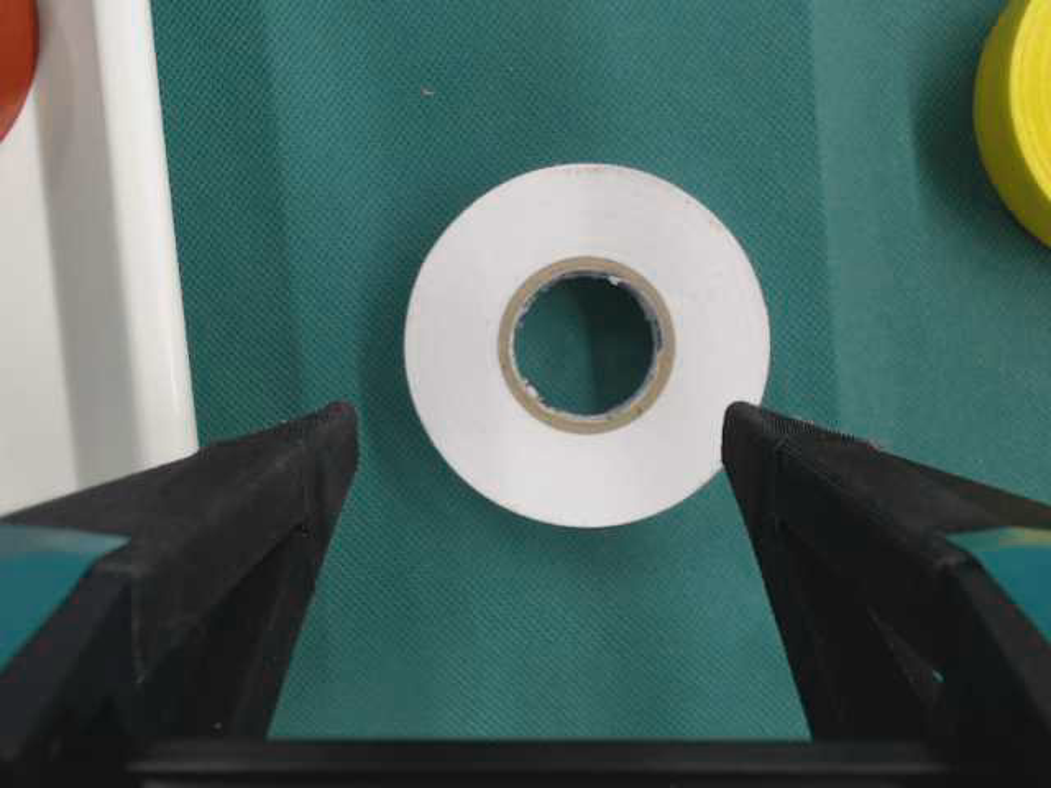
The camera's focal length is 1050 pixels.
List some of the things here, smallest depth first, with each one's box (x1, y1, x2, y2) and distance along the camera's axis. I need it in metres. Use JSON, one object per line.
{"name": "yellow tape roll", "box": [975, 0, 1051, 246], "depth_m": 0.215}
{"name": "white tape roll", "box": [406, 164, 770, 527], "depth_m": 0.218}
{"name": "white tray", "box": [0, 0, 197, 514], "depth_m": 0.235}

